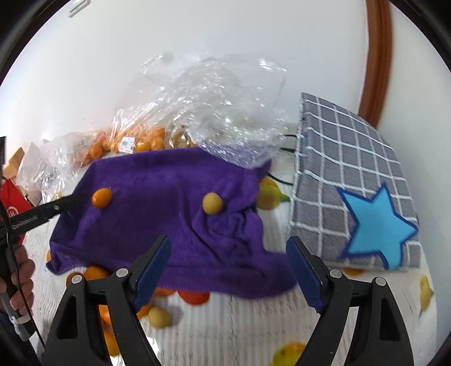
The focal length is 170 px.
**Question:** How wide does the hand have to open to take the small round yellow fruit at (212, 202)?
**Answer:** 27 millimetres

**Question:** From the camera, how far is the orange fruit at (193, 298)?
**Answer:** 164 millimetres

**Question:** What distance separates the small round yellow fruit at (212, 202) from the camera?
**Answer:** 221 millimetres

